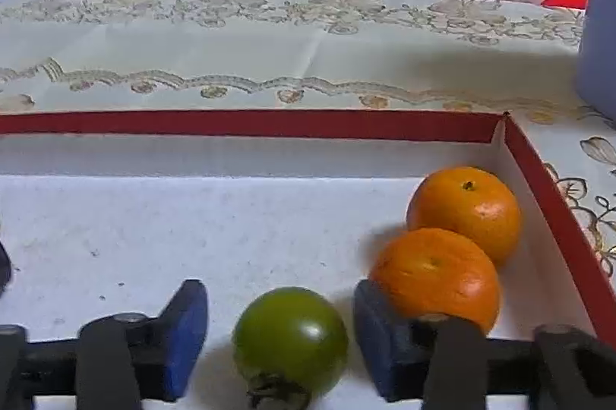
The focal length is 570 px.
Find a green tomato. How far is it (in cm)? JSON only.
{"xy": [291, 339], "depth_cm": 12.5}
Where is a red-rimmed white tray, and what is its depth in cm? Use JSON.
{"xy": [114, 206], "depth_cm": 25.4}
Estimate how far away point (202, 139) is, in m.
0.264
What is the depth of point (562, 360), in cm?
7.5
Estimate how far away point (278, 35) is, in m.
0.465
